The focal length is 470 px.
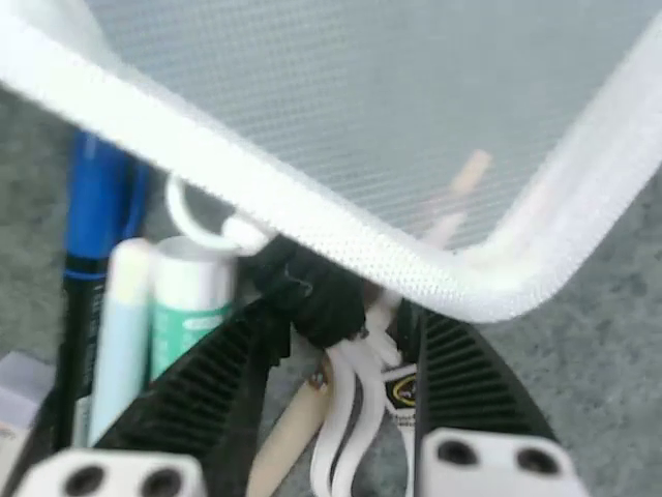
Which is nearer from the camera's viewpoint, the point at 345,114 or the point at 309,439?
the point at 345,114

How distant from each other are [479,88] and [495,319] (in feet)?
0.181

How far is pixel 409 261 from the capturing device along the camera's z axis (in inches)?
4.21

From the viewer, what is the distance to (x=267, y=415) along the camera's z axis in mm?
137

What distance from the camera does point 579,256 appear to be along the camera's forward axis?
116mm

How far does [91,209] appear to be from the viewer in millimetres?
105

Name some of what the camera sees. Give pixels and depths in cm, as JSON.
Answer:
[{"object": "wooden stick", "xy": [460, 186], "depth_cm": 11.3}, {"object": "blue pen", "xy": [98, 222], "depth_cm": 10.6}]

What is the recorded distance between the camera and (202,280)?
0.106 meters

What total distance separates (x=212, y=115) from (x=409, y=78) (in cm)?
4.5

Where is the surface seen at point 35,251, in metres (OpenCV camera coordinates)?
(-0.072, 0.002, 0.118)

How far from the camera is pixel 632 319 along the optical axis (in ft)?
0.410

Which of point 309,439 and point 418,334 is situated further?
point 309,439

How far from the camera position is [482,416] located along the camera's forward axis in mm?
86

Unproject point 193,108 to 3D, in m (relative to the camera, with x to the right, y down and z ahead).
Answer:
(-0.029, -0.030, 0.105)

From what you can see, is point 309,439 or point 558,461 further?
point 309,439

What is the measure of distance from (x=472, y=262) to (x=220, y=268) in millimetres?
62

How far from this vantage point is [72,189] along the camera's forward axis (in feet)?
0.343
